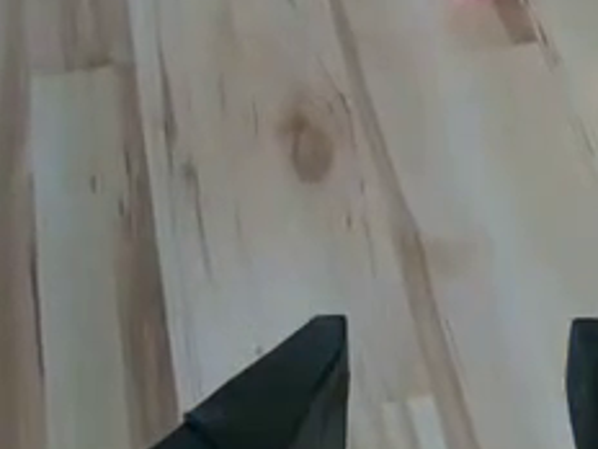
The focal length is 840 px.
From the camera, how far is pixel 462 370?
0.987 feet

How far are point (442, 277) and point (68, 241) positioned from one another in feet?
0.470

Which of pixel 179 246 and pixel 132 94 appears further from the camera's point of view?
pixel 132 94

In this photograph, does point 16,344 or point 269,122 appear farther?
point 269,122

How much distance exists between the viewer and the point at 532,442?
288mm

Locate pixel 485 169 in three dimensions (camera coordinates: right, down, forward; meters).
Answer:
(0.078, -0.023, 0.339)

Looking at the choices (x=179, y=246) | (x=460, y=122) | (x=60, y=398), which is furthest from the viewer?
(x=460, y=122)

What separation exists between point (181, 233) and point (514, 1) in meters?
0.187

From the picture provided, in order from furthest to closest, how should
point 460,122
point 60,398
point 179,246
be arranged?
point 460,122 > point 179,246 > point 60,398

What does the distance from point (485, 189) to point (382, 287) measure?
0.199 feet

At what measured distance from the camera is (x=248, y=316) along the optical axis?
1.029ft

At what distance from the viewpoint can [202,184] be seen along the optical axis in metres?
0.340

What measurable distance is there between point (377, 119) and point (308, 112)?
0.030 meters

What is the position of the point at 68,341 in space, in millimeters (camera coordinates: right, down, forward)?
(-82, 42, 312)

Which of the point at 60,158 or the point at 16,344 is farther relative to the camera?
the point at 60,158

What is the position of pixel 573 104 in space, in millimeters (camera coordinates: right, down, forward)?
(120, -52, 352)

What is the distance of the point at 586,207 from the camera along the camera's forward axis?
1.079ft

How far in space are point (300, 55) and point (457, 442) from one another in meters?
0.178

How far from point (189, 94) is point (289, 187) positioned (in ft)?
0.205

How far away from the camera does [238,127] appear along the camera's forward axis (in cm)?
35.2

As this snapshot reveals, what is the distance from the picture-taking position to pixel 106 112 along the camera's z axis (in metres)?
0.357

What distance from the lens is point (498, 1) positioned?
37.9cm

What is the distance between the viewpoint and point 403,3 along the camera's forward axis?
1.247 feet
